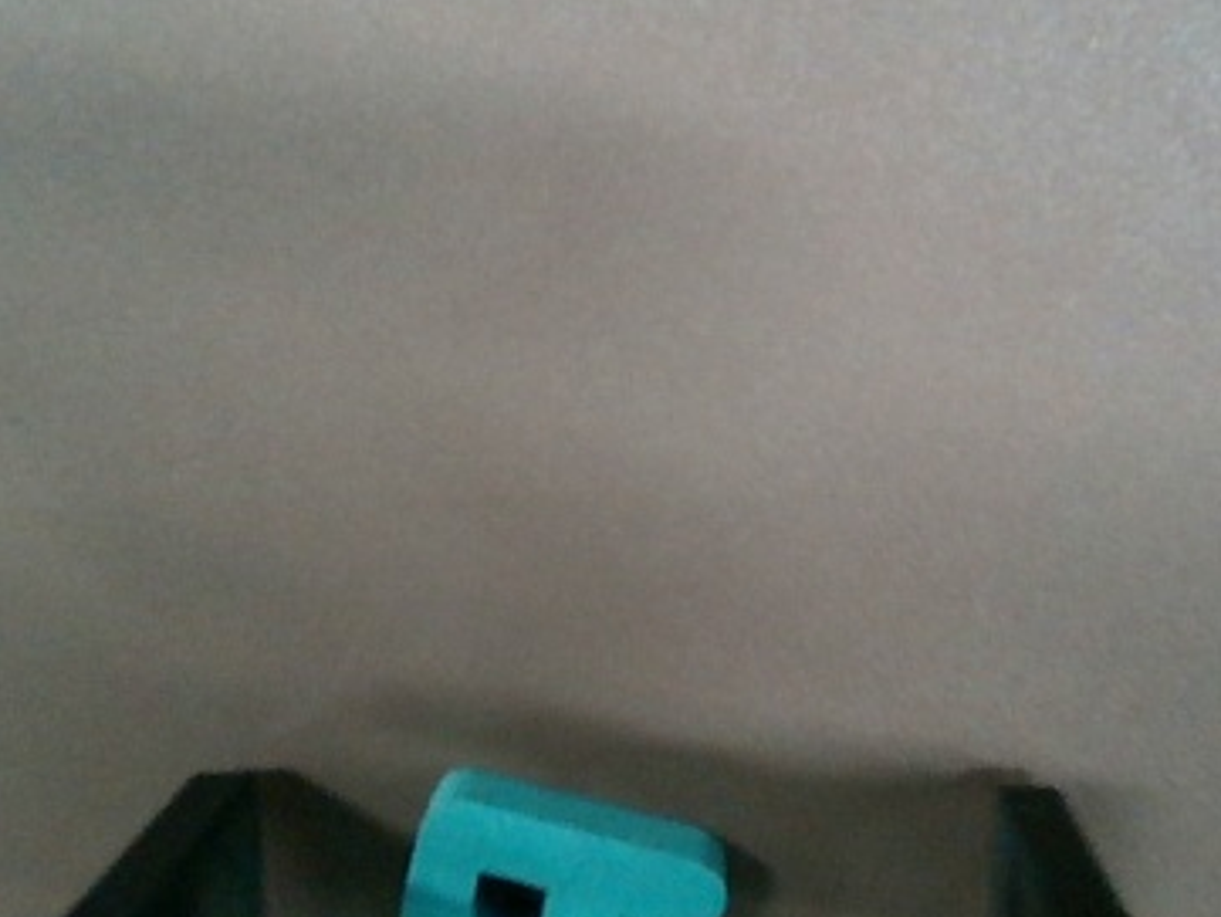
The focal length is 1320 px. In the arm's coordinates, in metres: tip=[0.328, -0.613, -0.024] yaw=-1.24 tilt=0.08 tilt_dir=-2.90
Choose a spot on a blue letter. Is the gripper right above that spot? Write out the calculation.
Blue letter: at (546, 895)
Spot straight below the gripper: (628, 855)
Error right in the image: about -0.006 m
Error up in the image: about 0.010 m, ignoring height (the point only appears below the landing spot because of the viewpoint)
Image right, in the arm's axes = (cos(yaw), sin(yaw)) = (cos(-1.24), sin(-1.24)) = (0.325, -0.946)
Image up, in the arm's axes = (-sin(yaw), cos(yaw)) = (0.946, 0.325)
Move = error right * image right + error up * image up = -0.006 * (0.325, -0.946) + 0.010 * (0.946, 0.325) = (0.008, 0.009) m
Target = tip + move = (0.328, -0.613) + (0.008, 0.009) = (0.336, -0.604) m
Length of the move = sqrt(0.008^2 + 0.009^2) = 0.012 m
Lined up (within 0.02 m)? 0.012 < 0.02, so yes
